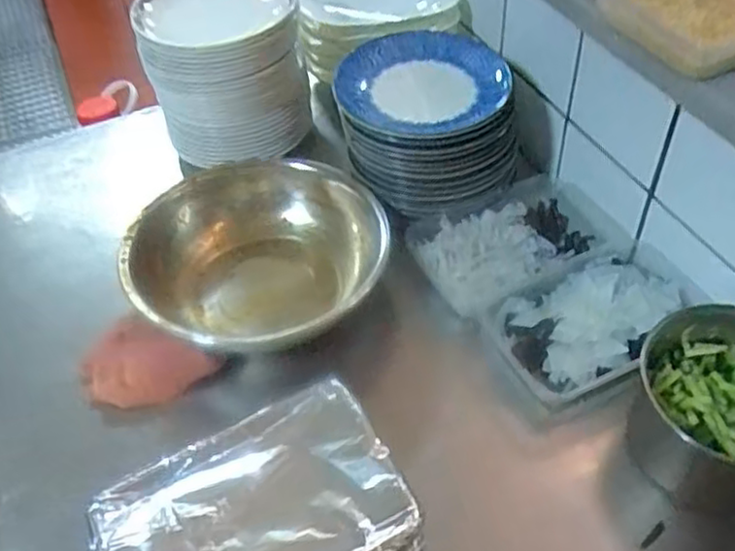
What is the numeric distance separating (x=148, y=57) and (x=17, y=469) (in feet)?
1.601

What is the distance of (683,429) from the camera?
571mm

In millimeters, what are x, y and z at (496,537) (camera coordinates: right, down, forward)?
(116, 236, 627)

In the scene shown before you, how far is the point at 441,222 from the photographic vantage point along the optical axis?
2.560 ft

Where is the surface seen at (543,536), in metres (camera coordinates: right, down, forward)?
(0.158, 0.235, 0.624)

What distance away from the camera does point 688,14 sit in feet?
1.989

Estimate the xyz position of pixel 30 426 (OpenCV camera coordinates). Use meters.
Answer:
(-0.347, 0.156, 0.735)

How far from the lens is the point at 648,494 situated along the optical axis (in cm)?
62.1

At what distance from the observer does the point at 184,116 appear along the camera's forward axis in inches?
35.57

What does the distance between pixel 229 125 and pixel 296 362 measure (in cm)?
34.8

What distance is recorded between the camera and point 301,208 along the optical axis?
845 mm

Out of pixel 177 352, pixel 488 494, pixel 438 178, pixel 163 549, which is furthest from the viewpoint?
pixel 438 178

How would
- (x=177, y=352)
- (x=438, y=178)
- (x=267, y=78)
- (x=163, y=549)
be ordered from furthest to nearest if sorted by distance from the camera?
(x=267, y=78) > (x=438, y=178) > (x=177, y=352) > (x=163, y=549)

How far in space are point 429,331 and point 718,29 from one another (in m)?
0.382

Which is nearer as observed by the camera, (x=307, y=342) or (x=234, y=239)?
(x=307, y=342)

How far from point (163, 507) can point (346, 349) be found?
23.9 cm

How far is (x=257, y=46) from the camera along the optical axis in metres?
0.846

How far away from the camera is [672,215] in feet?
2.430

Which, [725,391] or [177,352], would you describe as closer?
[725,391]

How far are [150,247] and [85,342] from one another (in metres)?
0.125

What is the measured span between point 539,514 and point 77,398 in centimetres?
47.6

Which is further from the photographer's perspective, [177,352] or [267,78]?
[267,78]

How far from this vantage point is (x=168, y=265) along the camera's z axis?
0.816 meters
